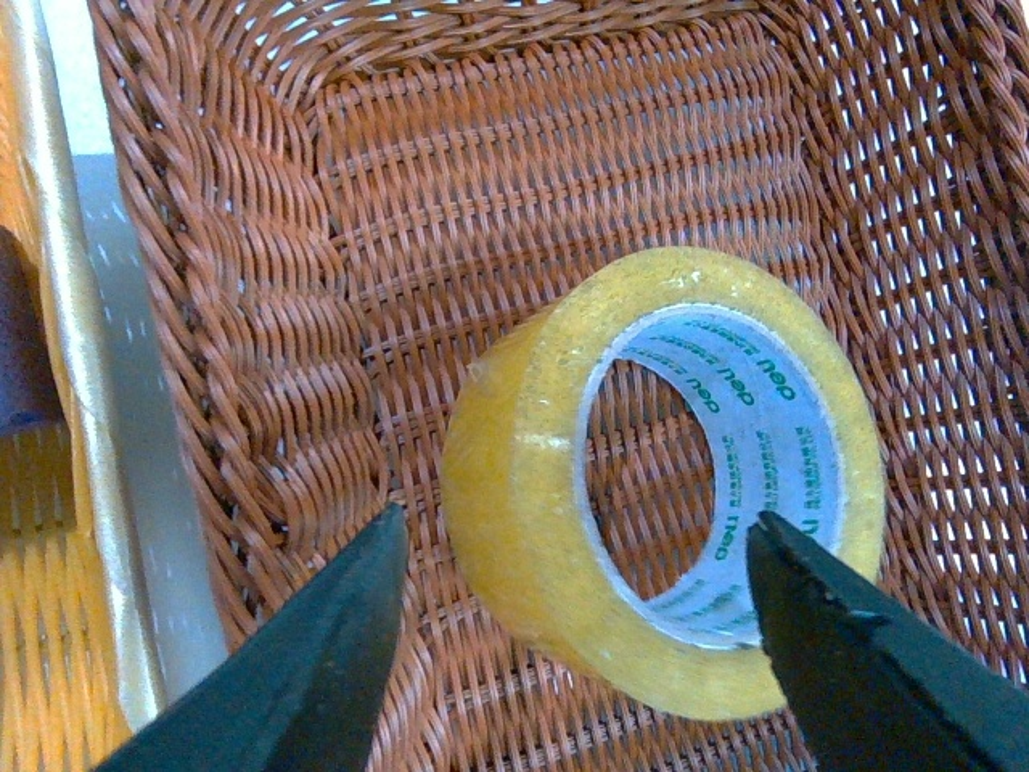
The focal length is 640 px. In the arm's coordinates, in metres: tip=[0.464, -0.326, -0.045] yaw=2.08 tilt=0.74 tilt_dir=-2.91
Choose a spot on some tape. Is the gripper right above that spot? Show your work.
Tape: at (531, 483)
Where the gripper would land: (506, 524)
Error right in the image ≈ 0.005 m
Error up in the image ≈ 0.009 m
Image right, in the arm's axes = (cos(yaw), sin(yaw)) = (cos(2.08), sin(2.08)) = (-0.487, 0.873)
Image up, in the arm's axes = (-sin(yaw), cos(yaw)) = (-0.873, -0.487)
Move = error right × image right + error up × image up = 0.005 × (-0.487, 0.873) + 0.009 × (-0.873, -0.487) = (-0.010, 0.000) m
New position = tip + move = (0.464, -0.326) + (-0.010, 0.000) = (0.454, -0.326) m
Length of the move = √((-0.010)² + 0.000²) = 0.010 m
Lined up (within 0.02 m)? 0.010 < 0.02, so yes
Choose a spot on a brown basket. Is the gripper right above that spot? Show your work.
Brown basket: at (481, 161)
Where the gripper would land: (506, 524)
Error right in the image ≈ 0.002 m
Error up in the image ≈ 0.117 m
Image right, in the arm's axes = (cos(yaw), sin(yaw)) = (cos(2.08), sin(2.08)) = (-0.487, 0.873)
Image up, in the arm's axes = (-sin(yaw), cos(yaw)) = (-0.873, -0.487)
Move = error right × image right + error up × image up = 0.002 × (-0.487, 0.873) + 0.117 × (-0.873, -0.487) = (-0.103, -0.055) m
New position = tip + move = (0.464, -0.326) + (-0.103, -0.055) = (0.361, -0.381) m
Length of the move = √((-0.103)² + (-0.055)²) = 0.117 m
Lined up (within 0.02 m)? 0.117 ≥ 0.02, so no
